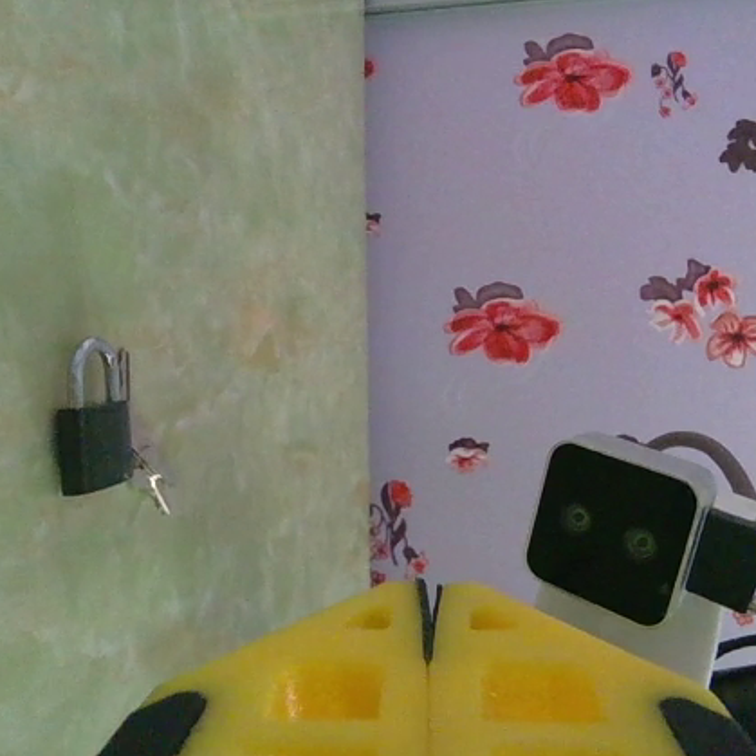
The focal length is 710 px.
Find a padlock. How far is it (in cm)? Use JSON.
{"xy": [91, 430], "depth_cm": 23.1}
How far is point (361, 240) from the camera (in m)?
0.691
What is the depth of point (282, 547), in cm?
44.4
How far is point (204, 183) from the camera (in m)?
0.347
